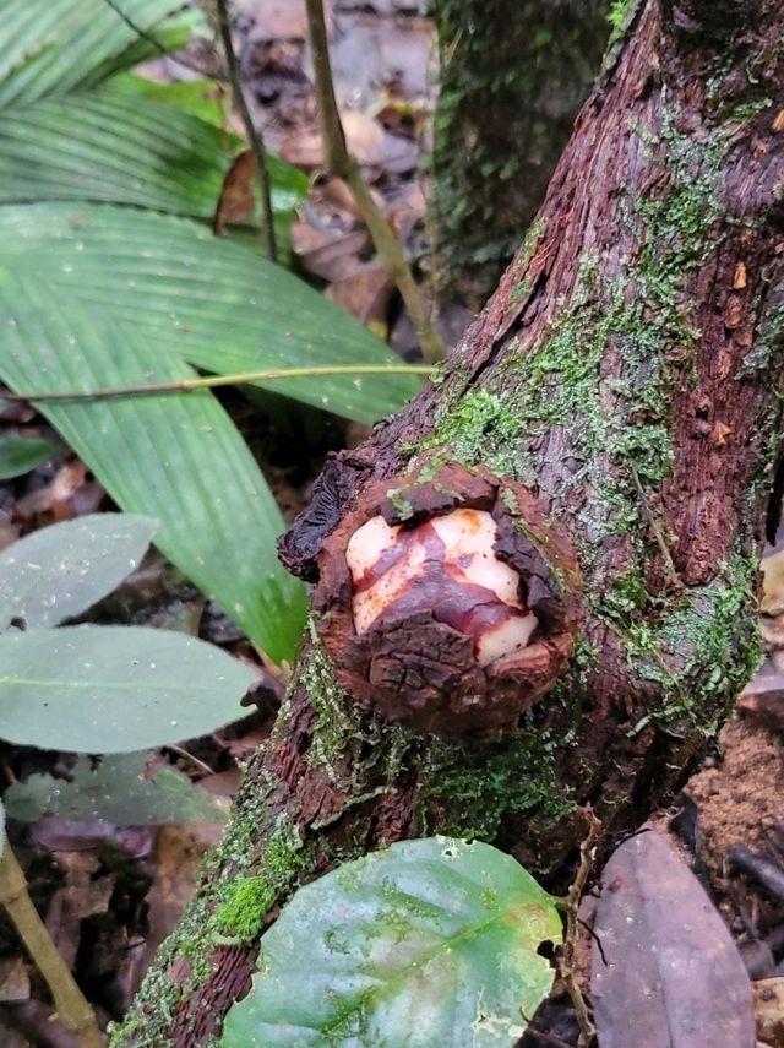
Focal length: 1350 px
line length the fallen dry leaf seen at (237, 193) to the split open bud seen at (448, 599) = 0.506 m.
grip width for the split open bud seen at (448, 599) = 0.078 m.
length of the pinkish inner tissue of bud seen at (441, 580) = 0.058 m.
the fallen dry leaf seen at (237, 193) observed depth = 0.824 m.
